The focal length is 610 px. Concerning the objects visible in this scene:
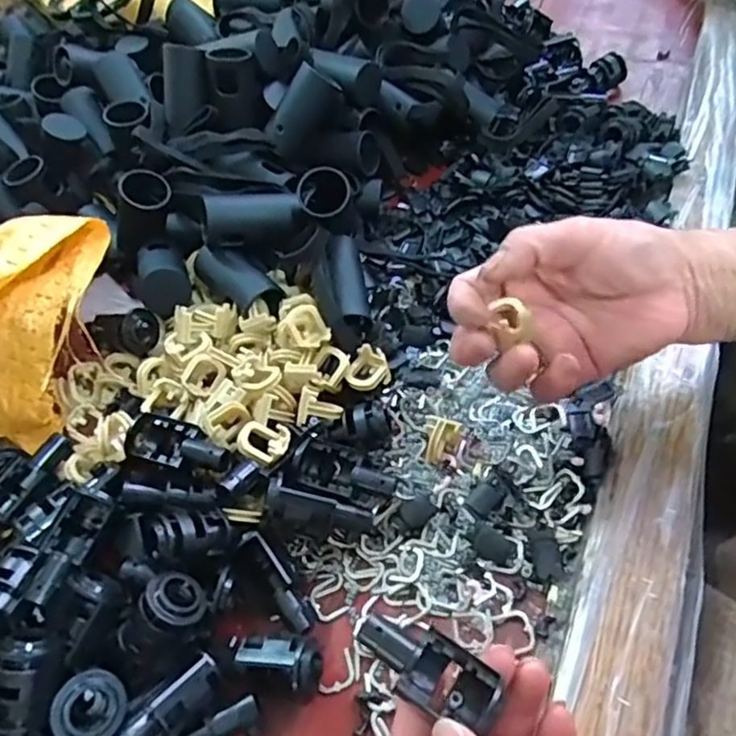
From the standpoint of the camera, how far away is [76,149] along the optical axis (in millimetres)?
463

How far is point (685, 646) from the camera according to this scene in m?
0.27

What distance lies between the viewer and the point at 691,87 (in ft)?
1.69

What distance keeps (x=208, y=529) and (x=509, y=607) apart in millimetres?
150

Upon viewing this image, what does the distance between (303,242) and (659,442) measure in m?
0.23

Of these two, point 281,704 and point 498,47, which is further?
point 498,47

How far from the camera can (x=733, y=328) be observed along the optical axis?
0.29 m

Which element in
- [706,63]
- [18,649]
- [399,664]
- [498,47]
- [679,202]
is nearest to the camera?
[399,664]

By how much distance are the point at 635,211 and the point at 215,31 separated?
39.4 cm

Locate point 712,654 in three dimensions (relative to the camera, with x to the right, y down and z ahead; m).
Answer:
(0.160, 0.133, 0.283)

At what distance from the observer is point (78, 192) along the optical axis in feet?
1.55

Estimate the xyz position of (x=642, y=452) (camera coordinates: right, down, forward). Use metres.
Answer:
(0.143, 0.044, 0.317)

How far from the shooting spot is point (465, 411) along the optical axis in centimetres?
35.4

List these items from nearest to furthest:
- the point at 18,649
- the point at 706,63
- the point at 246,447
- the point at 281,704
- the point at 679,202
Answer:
the point at 18,649, the point at 281,704, the point at 246,447, the point at 679,202, the point at 706,63

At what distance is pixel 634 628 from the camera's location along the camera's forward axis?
26.8 centimetres

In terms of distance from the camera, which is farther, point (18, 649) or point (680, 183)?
point (680, 183)

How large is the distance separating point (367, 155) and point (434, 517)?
0.27 meters

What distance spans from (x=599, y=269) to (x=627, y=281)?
0.55 inches

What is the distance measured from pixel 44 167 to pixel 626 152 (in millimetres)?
430

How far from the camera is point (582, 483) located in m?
0.32

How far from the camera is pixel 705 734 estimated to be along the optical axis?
10.32 inches

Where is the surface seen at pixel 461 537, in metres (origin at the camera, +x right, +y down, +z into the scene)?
(0.048, 0.087, 0.312)
